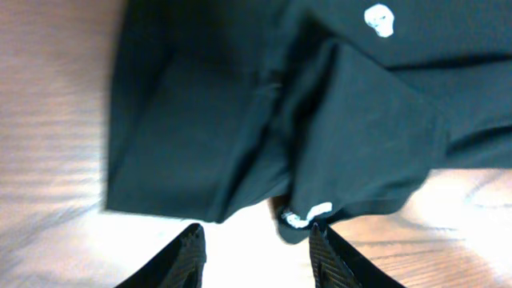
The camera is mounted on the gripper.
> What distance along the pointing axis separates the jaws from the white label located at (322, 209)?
Around 0.085 meters
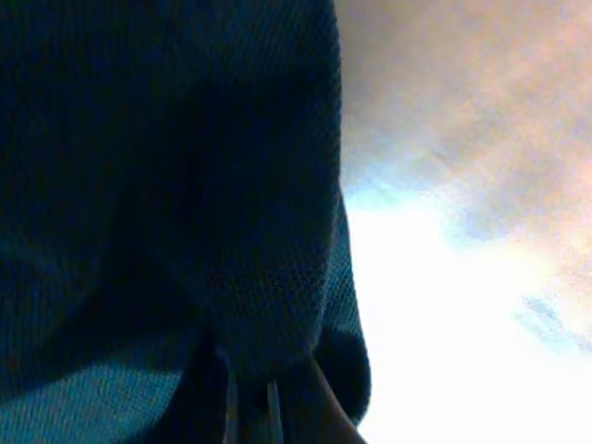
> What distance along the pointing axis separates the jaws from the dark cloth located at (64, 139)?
Around 0.012 meters
